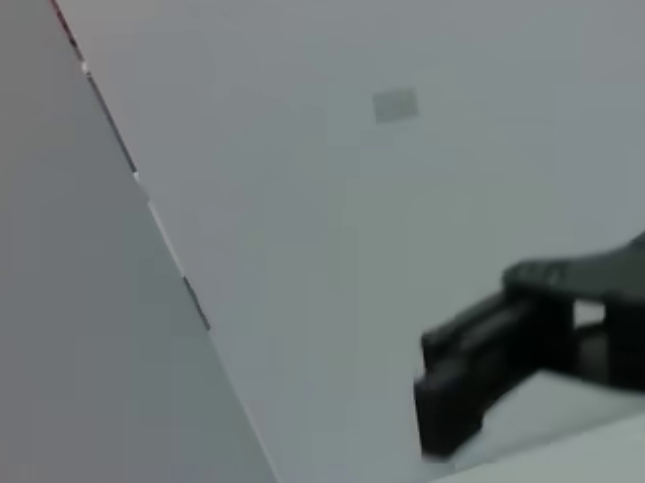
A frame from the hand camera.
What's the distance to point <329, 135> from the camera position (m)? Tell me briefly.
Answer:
Its depth is about 0.865 meters.
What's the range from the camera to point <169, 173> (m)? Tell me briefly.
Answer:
Point <169, 173> sits about 0.903 meters away.
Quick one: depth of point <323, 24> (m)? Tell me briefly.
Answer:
About 0.847 meters from the camera.
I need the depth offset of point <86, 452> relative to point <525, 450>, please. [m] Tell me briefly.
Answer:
Approximately -0.146 meters.
